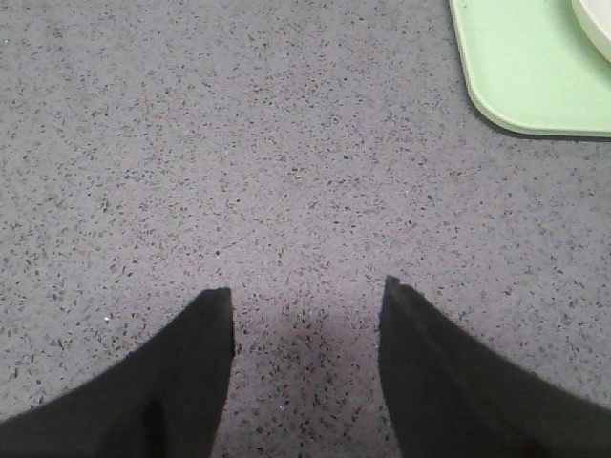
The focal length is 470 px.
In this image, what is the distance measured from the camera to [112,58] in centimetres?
29.6

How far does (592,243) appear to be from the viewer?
26.1 cm

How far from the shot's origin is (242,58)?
0.304 meters

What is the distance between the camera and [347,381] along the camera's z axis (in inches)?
8.55

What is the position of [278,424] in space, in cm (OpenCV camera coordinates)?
(-1.2, 9.5, 20.7)

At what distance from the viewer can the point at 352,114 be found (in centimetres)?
29.0

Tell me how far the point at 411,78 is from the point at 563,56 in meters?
0.111

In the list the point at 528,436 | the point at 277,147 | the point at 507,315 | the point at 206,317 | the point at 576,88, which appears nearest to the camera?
the point at 528,436

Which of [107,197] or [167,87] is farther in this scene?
[167,87]

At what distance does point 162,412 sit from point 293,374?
15.2 centimetres

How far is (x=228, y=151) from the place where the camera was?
270 millimetres

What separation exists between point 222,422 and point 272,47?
0.226m

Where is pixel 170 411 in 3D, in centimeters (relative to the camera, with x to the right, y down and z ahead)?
(-2.2, 3.3, 7.6)

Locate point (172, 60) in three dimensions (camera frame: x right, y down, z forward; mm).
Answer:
(-85, -94, 299)

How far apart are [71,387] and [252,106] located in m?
0.176

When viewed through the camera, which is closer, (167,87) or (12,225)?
(12,225)

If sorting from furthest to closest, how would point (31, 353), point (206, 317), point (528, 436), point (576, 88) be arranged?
point (576, 88), point (31, 353), point (206, 317), point (528, 436)

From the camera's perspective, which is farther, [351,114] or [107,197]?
[351,114]

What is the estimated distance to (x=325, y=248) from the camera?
247mm

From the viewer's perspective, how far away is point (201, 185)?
10.17 inches

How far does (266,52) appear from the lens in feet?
1.010

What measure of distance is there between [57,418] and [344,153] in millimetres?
226

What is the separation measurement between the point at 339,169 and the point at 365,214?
31mm
